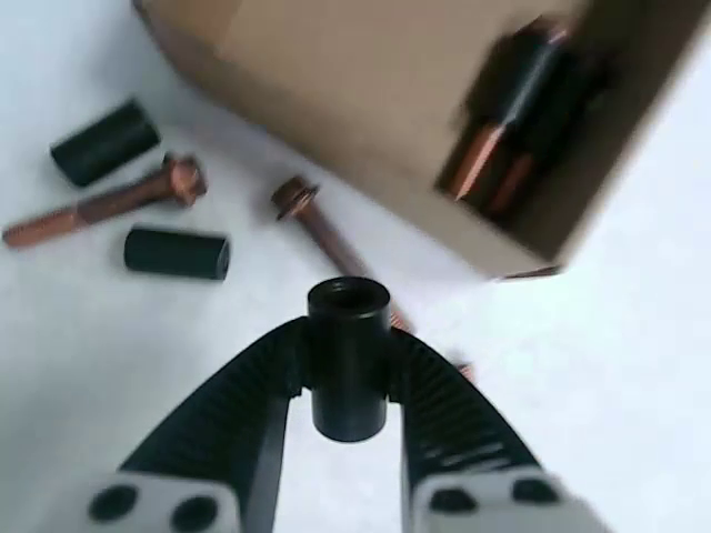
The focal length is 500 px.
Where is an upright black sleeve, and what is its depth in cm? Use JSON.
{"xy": [348, 328], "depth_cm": 11.7}
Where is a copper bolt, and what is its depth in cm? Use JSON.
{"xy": [318, 228], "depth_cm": 18.3}
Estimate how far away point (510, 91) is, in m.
0.183
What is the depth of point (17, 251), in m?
0.186
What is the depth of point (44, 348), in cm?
18.5
